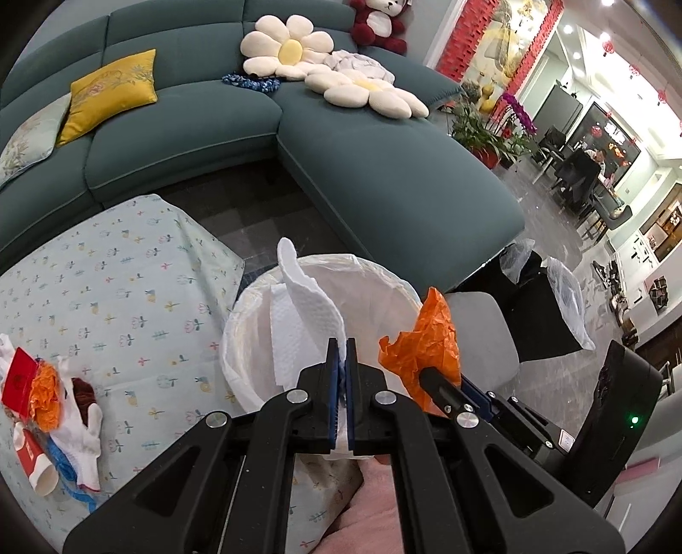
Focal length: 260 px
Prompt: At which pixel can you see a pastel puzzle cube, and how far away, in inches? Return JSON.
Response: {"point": null, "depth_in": null}

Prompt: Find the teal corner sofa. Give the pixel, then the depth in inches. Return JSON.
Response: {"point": [384, 179], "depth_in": 23.8}

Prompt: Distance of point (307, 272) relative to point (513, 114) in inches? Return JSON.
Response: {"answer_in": 94.7}

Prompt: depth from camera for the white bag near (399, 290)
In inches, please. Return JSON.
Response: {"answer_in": 14.0}

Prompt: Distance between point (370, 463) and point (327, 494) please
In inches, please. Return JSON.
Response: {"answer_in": 2.8}

